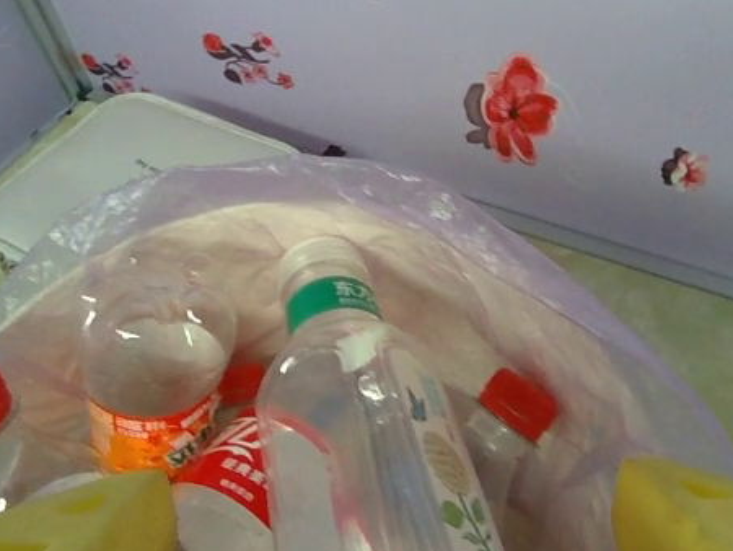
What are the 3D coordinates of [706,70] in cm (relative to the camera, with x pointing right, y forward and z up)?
(25.6, 46.2, 15.4)

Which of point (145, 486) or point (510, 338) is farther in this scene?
point (510, 338)

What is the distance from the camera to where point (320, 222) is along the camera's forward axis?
10.99 inches

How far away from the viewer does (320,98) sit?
67.8cm

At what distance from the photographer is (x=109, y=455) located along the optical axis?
0.872 feet

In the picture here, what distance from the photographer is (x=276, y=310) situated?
0.308 meters

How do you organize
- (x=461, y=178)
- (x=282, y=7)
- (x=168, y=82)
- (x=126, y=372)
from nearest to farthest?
(x=126, y=372), (x=282, y=7), (x=461, y=178), (x=168, y=82)

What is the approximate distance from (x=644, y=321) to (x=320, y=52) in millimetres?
402

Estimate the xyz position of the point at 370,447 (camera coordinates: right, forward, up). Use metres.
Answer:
(0.001, 0.199, -0.053)

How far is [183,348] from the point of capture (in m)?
0.271

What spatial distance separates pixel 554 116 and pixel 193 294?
1.298ft

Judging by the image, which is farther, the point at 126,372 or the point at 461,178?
the point at 461,178

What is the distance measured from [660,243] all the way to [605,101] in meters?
0.166

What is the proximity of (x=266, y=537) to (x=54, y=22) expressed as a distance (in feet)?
2.564

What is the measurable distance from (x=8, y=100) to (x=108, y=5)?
0.195 m

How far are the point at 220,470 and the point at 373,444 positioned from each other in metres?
0.075

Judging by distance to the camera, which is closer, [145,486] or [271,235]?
[145,486]

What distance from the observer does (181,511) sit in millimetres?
233

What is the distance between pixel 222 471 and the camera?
0.796 ft

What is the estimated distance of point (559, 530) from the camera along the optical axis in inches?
10.68

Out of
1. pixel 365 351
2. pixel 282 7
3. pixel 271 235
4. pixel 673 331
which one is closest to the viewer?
pixel 365 351

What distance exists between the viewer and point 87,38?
2.612 feet

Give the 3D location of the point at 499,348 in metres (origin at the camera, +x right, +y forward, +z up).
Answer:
(0.053, 0.253, -0.029)
